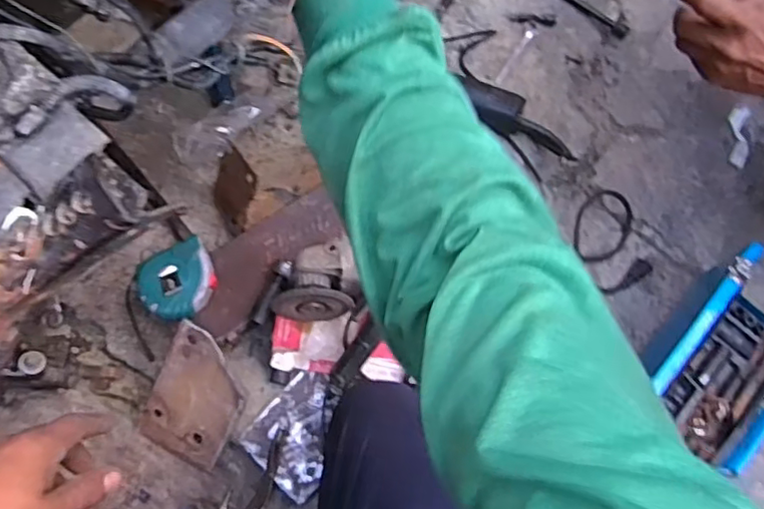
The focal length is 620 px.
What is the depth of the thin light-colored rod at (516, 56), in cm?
100.0
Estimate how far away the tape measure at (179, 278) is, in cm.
76.8
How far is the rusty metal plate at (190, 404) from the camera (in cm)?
77.2
